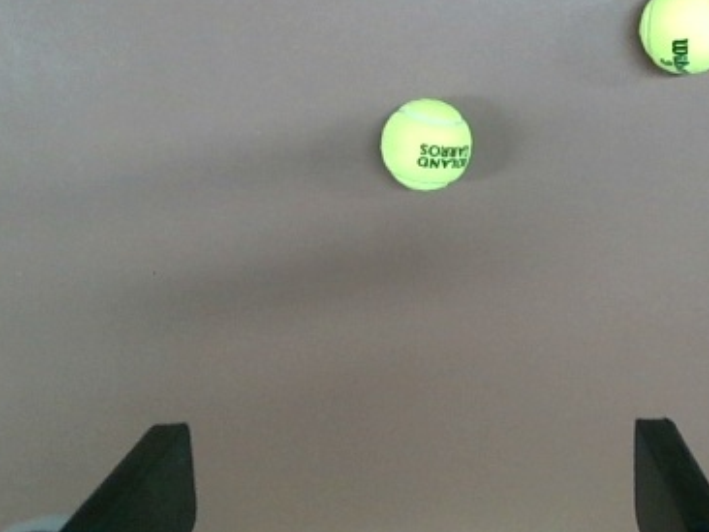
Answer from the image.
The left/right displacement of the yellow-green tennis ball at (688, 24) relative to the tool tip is 17.2 centimeters to the right.
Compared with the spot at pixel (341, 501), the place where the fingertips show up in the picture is higher.
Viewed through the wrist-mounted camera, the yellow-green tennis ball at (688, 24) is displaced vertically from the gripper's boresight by 11.4 centimeters up.
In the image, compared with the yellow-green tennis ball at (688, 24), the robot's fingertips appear lower.
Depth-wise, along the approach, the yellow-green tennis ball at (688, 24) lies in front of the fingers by 37.4 centimeters.
